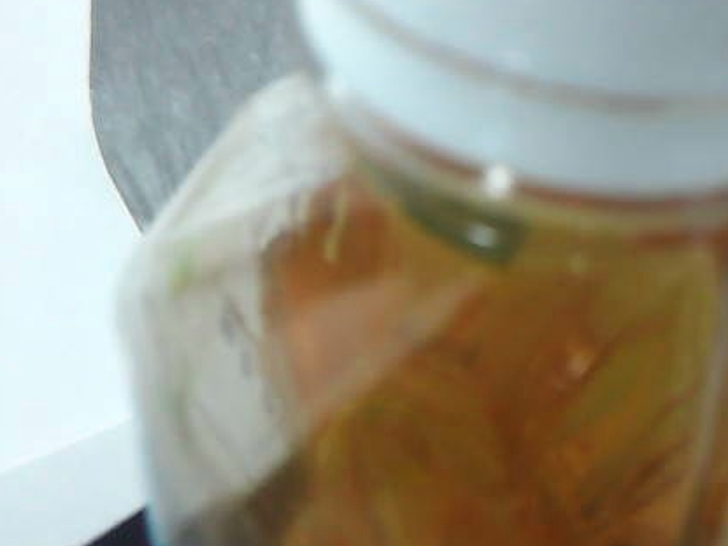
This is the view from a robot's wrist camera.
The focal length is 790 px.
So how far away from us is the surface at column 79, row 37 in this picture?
70.5 centimeters
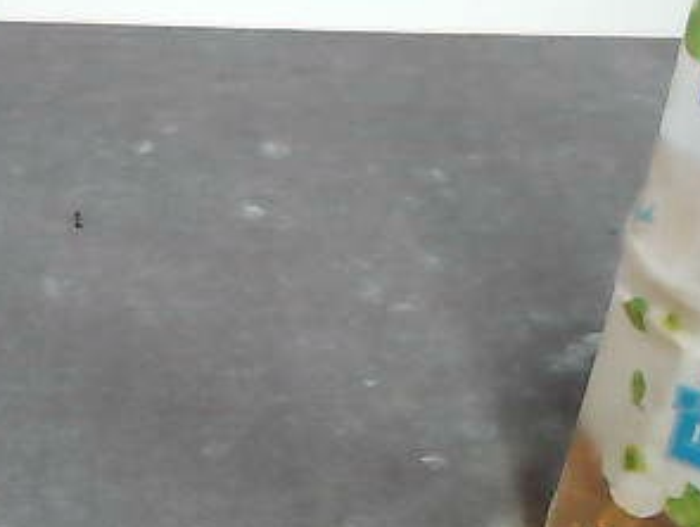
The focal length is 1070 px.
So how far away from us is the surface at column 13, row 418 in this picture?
33.3 centimeters
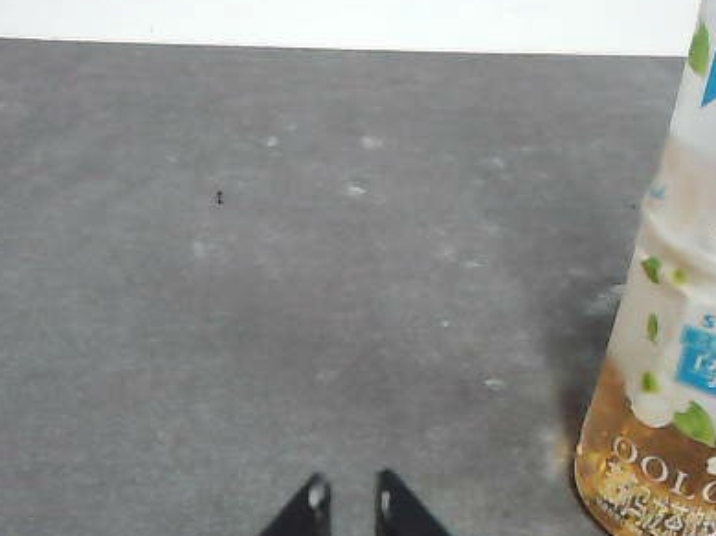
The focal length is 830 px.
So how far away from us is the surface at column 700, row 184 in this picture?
20.0 centimeters
